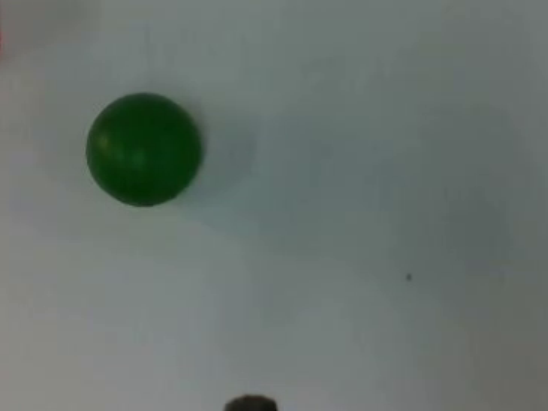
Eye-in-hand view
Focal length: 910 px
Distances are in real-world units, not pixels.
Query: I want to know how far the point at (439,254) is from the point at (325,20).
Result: about 11.2 centimetres
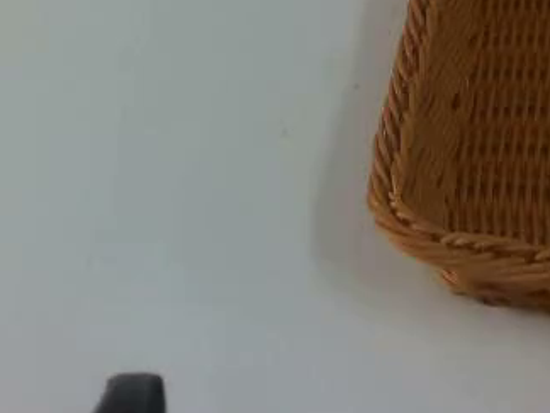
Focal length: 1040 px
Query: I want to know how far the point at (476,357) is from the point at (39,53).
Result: about 28.2 centimetres
